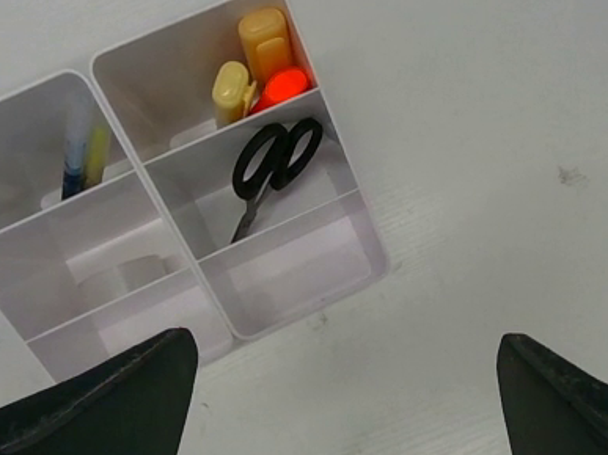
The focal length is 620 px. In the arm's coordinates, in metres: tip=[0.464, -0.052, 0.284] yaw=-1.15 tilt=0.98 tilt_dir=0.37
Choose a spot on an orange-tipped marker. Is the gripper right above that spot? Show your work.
Orange-tipped marker: pixel (286, 83)
Spot straight below the gripper: (332, 334)
Error right in the picture ≈ -0.025 m
Error up in the picture ≈ 0.124 m
Picture right, in the arm's axes = (cos(yaw), sin(yaw)) = (cos(-1.15), sin(-1.15)) = (0.408, -0.913)
Picture up, in the arm's axes = (-sin(yaw), cos(yaw)) = (0.913, 0.408)
Move = error right × picture right + error up × picture up = -0.025 × (0.408, -0.913) + 0.124 × (0.913, 0.408) = (0.103, 0.073) m
Target = tip + move = (0.464, -0.052) + (0.103, 0.073) = (0.567, 0.021) m
Distance to move = √(0.103² + 0.073²) = 0.126 m
Lined up (within 0.02 m)? 0.126 ≥ 0.02, so no
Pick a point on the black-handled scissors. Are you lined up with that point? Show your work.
Black-handled scissors: pixel (275, 170)
Spot straight below the gripper: (332, 334)
Error right in the picture ≈ -0.033 m
Error up in the picture ≈ 0.093 m
Picture right, in the arm's axes = (cos(yaw), sin(yaw)) = (cos(-1.15), sin(-1.15)) = (0.408, -0.913)
Picture up, in the arm's axes = (-sin(yaw), cos(yaw)) = (0.913, 0.408)
Move = error right × picture right + error up × picture up = -0.033 × (0.408, -0.913) + 0.093 × (0.913, 0.408) = (0.071, 0.068) m
Target = tip + move = (0.464, -0.052) + (0.071, 0.068) = (0.535, 0.016) m
Distance to move = √(0.071² + 0.068²) = 0.098 m
Lined up (within 0.02 m)? 0.098 ≥ 0.02, so no
